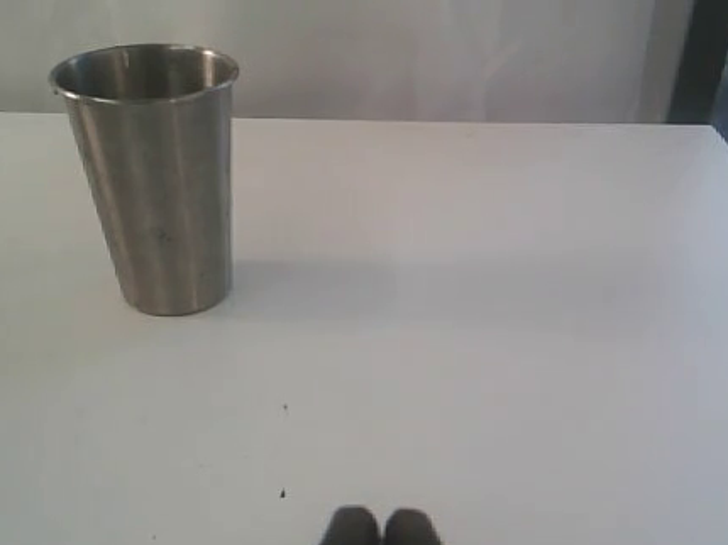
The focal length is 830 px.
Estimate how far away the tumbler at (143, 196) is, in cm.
43.4
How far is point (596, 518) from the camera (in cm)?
33.5
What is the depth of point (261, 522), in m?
0.333
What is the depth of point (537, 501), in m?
0.343
